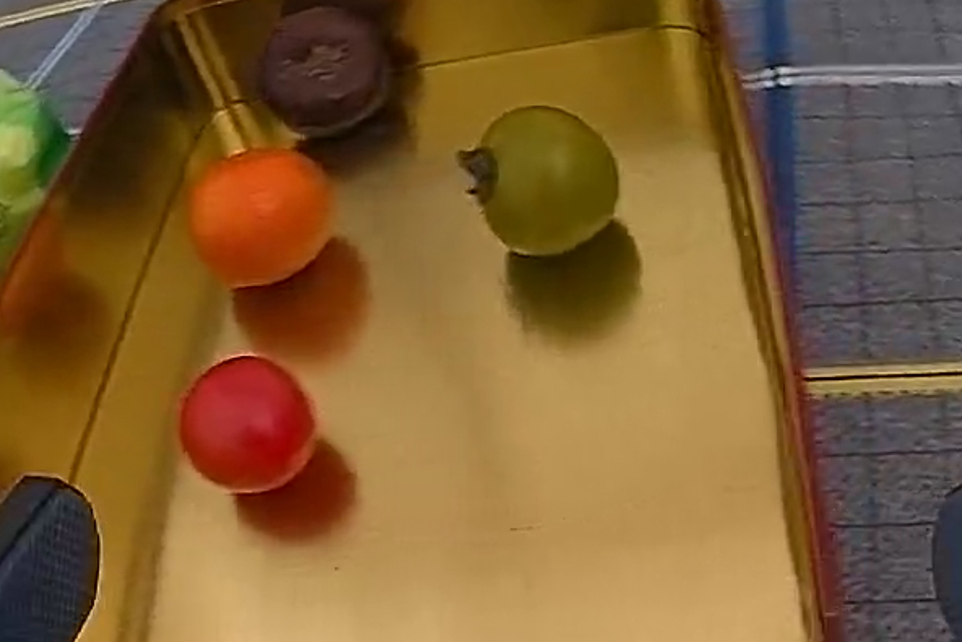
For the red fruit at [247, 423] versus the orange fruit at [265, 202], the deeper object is the orange fruit.
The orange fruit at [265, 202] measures 1.5 in across.
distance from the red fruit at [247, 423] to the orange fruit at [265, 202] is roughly 2.6 in
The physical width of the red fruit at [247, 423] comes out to 1.2 in.
